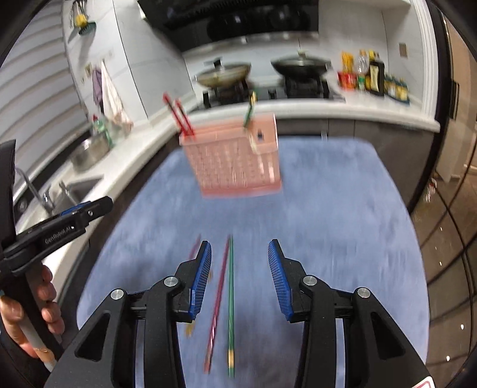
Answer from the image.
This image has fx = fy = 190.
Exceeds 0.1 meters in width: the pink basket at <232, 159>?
Yep.
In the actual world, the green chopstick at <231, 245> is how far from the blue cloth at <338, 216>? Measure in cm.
~20.6 centimeters
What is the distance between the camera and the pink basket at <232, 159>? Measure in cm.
Close to 34.4 centimeters.
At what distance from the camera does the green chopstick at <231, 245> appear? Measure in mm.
317 millimeters or so.
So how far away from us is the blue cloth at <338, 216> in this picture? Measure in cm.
30.9 centimeters from the camera.
